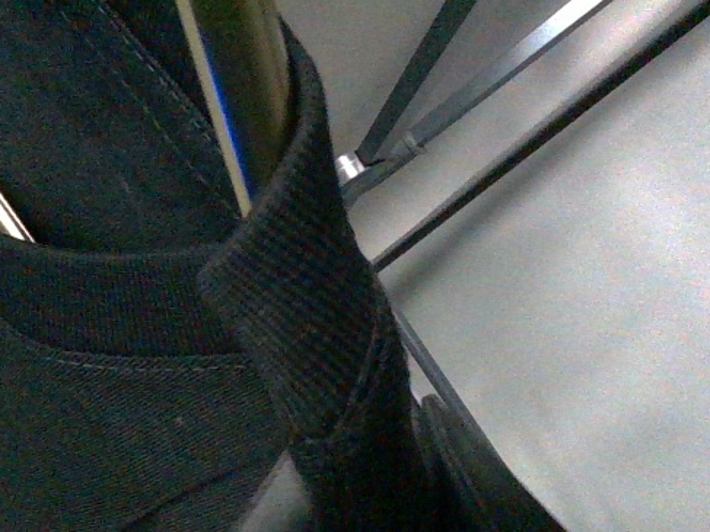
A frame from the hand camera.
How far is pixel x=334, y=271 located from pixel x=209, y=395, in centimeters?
5.4 centimeters
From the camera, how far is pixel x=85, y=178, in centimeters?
10.9 centimeters
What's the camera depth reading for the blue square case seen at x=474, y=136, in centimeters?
Blue square case not found
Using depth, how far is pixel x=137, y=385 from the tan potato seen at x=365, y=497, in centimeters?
Not in frame
